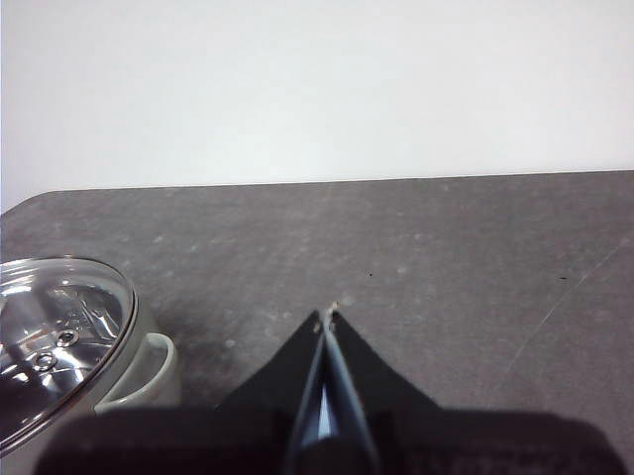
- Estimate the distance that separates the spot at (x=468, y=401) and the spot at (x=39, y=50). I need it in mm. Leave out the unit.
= 913
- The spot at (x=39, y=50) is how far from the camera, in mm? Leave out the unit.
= 817
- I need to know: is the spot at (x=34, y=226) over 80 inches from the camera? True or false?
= False
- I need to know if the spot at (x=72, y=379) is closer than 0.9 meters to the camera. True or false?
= True
